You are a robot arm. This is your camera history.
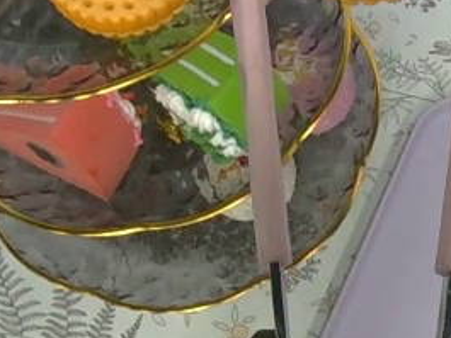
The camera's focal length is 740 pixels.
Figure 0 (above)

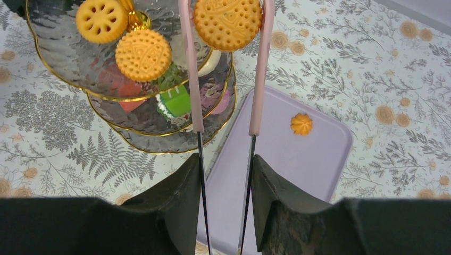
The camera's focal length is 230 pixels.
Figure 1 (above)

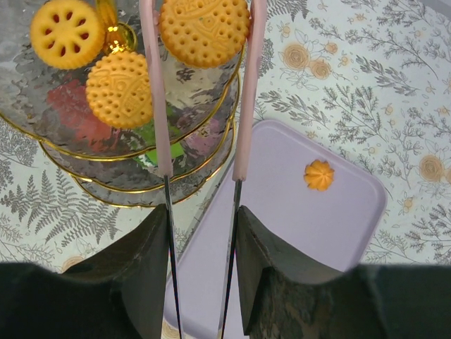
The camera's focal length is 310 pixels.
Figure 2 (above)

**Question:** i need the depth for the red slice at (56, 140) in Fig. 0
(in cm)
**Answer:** 31.0

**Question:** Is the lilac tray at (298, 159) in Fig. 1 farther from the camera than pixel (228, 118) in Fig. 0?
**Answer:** yes

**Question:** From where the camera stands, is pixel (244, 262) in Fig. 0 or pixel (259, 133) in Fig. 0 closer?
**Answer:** pixel (259, 133) in Fig. 0

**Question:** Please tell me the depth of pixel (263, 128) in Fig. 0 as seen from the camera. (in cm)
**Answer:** 14.0

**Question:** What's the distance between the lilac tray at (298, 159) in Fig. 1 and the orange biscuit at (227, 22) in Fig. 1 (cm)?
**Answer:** 33.8

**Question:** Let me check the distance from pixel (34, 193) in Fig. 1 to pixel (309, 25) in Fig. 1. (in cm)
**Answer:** 60.5

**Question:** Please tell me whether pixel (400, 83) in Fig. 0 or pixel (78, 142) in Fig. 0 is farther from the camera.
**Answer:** pixel (400, 83) in Fig. 0

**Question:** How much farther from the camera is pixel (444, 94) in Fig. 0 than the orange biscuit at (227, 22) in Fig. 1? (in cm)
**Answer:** 30.6

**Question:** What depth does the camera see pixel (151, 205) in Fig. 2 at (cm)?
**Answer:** 39.9

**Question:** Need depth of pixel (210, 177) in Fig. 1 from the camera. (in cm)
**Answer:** 41.5

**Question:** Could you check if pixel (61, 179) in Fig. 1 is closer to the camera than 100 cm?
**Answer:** yes

